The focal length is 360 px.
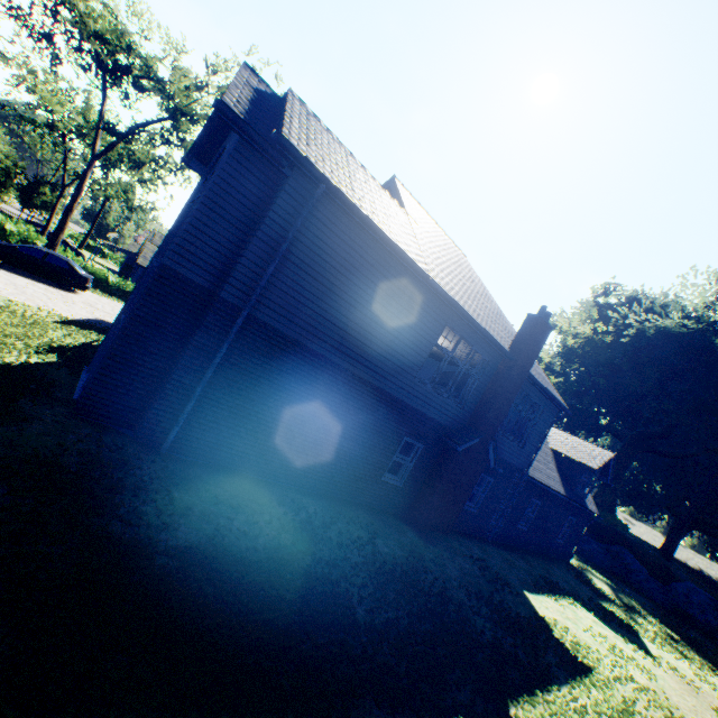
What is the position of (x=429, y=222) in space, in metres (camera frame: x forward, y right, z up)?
(15.08, 2.94, 5.72)

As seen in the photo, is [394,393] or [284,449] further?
[394,393]

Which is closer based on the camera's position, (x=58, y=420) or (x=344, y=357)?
(x=58, y=420)

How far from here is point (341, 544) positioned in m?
8.09

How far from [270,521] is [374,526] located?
3748 millimetres

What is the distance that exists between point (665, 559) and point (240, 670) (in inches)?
1583

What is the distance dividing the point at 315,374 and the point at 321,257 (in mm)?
2931

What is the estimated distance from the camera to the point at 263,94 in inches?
342

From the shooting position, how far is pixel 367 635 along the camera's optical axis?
5988mm

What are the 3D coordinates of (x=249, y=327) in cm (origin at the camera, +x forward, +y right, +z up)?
(812, -248, 72)

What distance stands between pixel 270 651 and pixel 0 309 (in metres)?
14.6

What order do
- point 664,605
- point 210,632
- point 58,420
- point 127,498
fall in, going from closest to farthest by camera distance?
point 210,632
point 127,498
point 58,420
point 664,605

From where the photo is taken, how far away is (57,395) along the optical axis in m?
7.99

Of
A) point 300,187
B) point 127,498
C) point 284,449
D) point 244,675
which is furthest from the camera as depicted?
point 284,449

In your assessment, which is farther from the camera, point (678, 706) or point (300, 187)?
point (678, 706)

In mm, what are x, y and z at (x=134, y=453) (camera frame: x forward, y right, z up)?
(6652, -4168, -1757)

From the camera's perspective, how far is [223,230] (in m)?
7.82

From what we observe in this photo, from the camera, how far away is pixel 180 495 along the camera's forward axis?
654 cm

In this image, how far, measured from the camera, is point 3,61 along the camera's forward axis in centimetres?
3072

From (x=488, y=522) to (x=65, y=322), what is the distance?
1915 cm

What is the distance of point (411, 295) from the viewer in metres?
10.3

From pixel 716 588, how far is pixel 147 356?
76.3 m

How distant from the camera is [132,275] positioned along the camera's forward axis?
41.7 m
